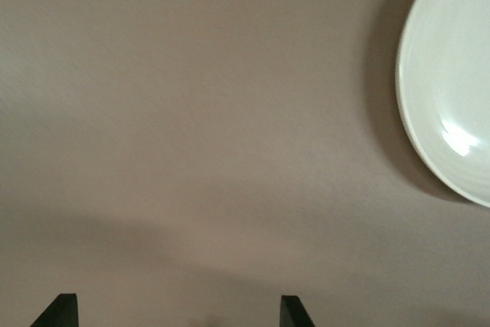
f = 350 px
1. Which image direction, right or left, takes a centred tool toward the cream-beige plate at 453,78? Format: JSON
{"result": "right"}
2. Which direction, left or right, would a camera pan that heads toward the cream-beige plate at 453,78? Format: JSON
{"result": "right"}
